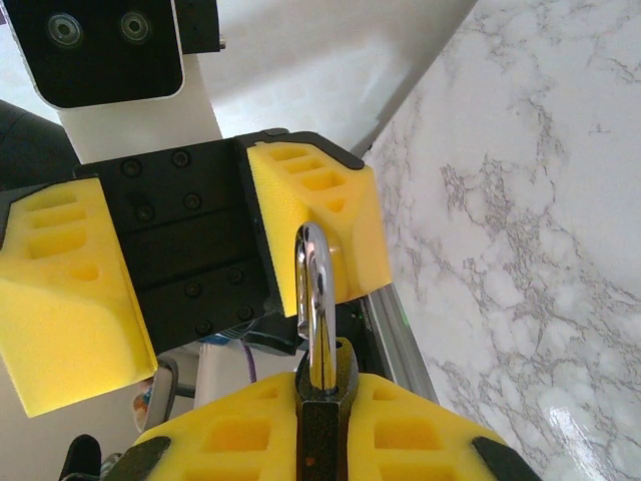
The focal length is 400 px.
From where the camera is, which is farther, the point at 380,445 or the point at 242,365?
the point at 242,365

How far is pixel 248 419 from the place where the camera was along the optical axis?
0.230 feet

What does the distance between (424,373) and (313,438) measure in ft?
0.968

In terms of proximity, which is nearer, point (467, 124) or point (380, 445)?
point (380, 445)

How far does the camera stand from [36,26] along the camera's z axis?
0.110 meters

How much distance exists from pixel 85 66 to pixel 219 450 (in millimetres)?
118

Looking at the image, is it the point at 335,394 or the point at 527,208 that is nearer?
the point at 335,394

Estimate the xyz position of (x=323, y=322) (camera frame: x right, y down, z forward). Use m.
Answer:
(0.000, 0.014, 0.070)

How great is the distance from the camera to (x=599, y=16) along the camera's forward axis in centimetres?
30.8

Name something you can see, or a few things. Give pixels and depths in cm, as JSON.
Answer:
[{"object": "black padlock", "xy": [326, 433], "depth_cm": 6.9}]

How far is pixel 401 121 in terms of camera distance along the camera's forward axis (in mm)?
516

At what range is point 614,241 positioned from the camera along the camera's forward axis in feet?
0.794

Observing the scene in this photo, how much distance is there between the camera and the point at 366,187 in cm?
9.8

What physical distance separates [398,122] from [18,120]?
0.430 metres

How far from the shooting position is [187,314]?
140 millimetres

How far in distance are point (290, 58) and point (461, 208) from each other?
13.16 inches

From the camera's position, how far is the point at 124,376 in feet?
0.208

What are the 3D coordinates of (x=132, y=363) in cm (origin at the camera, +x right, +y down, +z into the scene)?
(-3.0, 1.9, 6.3)
